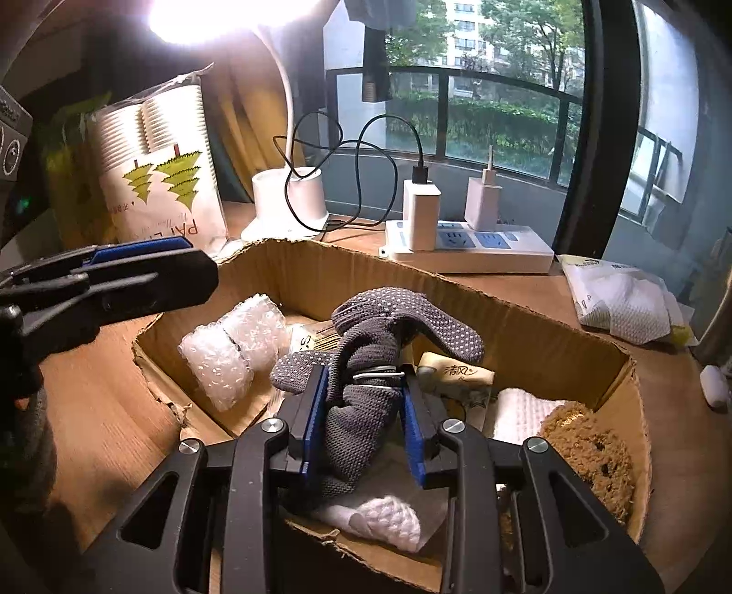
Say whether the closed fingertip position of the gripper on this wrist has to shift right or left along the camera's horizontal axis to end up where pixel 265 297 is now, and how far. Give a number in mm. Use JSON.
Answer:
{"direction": "left", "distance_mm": 63}

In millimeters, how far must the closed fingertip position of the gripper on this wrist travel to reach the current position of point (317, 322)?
95

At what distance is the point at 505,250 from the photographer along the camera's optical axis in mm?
264

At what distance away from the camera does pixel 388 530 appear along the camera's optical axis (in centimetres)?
7.0

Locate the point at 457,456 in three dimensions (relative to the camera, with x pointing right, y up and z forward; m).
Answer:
(0.026, -0.043, 0.066)

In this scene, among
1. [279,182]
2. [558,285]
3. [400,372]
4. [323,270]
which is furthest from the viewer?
[279,182]

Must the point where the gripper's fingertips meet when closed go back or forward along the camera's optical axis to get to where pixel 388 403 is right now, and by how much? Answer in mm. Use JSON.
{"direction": "back", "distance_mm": 34}

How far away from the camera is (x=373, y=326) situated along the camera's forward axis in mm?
108

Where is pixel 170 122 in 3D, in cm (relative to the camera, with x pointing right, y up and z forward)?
(-19.5, 17.9, 19.4)

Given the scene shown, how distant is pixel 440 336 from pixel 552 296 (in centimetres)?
20.9

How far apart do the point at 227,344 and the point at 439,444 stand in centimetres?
12.9

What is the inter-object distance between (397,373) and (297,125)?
322mm

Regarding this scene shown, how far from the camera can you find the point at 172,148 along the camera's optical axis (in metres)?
0.209

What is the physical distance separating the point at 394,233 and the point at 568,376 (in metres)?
0.215

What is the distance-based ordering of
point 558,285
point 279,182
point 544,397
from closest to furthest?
point 544,397 < point 558,285 < point 279,182

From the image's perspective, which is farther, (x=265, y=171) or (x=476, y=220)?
(x=265, y=171)

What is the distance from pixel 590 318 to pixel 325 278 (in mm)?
239

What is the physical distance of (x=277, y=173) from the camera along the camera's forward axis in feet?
1.055

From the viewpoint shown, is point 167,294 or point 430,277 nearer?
point 167,294

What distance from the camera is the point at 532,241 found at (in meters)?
0.280

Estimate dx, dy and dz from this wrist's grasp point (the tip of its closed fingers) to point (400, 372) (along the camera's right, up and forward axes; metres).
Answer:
(0.013, 0.010, -0.029)

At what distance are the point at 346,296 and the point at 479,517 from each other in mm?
157

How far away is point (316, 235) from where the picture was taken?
31.5cm

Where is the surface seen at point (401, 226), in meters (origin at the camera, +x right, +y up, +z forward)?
(0.043, 0.078, 0.295)

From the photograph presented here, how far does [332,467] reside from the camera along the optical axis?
84 mm

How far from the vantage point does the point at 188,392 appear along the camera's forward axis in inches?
6.25

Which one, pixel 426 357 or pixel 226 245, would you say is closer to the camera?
pixel 426 357
